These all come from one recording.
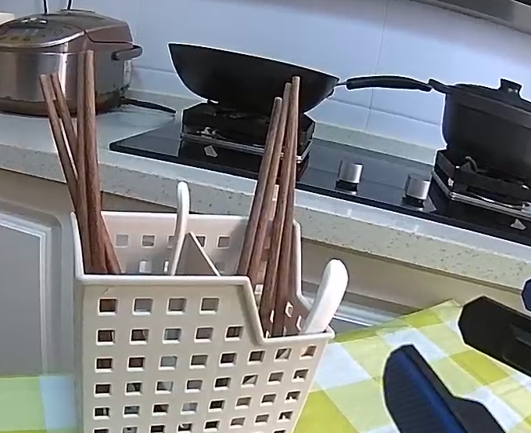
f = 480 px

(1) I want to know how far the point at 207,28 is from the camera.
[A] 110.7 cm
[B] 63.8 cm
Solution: [A] 110.7 cm
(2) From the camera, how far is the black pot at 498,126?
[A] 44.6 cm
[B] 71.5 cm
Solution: [B] 71.5 cm
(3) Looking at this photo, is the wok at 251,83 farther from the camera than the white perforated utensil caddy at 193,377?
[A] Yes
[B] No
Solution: [A] Yes
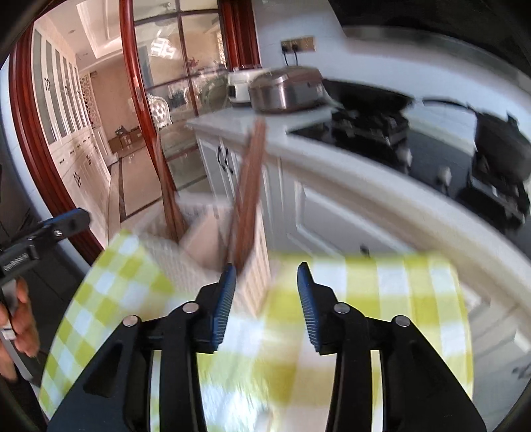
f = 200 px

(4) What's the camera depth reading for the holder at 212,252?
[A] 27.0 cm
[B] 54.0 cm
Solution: [A] 27.0 cm
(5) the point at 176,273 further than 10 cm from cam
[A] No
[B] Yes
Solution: [B] Yes
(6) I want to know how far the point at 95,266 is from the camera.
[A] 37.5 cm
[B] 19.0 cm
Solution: [A] 37.5 cm
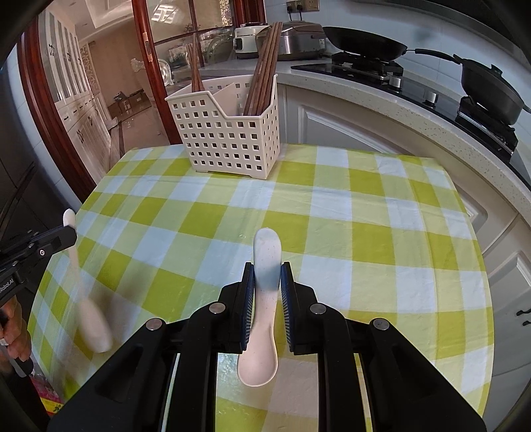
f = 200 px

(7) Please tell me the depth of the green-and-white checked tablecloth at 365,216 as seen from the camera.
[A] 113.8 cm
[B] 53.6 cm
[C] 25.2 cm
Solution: [C] 25.2 cm
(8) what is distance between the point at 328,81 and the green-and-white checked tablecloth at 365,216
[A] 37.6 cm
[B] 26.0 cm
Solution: [A] 37.6 cm
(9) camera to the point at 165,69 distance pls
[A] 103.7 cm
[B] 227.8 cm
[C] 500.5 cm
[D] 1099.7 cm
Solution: [B] 227.8 cm
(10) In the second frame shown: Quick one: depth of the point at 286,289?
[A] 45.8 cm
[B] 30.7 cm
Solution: [B] 30.7 cm
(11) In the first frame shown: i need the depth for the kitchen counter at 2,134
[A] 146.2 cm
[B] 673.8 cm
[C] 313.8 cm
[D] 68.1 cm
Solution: [D] 68.1 cm
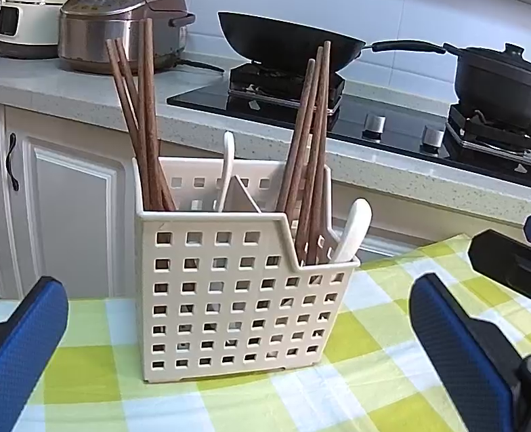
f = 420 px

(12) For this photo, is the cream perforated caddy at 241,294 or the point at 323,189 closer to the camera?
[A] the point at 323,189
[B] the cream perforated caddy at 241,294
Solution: [B] the cream perforated caddy at 241,294
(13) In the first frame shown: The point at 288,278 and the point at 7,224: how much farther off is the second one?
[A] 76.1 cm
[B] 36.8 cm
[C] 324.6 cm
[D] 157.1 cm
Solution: [B] 36.8 cm
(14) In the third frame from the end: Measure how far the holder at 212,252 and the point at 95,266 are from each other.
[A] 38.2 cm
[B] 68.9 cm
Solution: [A] 38.2 cm
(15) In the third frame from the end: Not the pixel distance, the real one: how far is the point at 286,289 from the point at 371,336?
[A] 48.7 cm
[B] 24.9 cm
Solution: [B] 24.9 cm
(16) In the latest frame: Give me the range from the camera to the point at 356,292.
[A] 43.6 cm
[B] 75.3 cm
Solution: [A] 43.6 cm
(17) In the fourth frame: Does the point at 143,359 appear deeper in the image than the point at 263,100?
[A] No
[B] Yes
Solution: [A] No
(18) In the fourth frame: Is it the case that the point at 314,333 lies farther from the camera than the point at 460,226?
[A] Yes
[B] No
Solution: [B] No
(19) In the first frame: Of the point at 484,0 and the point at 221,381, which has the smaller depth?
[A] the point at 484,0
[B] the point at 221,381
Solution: [B] the point at 221,381
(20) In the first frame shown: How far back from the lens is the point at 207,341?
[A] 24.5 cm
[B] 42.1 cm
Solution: [A] 24.5 cm
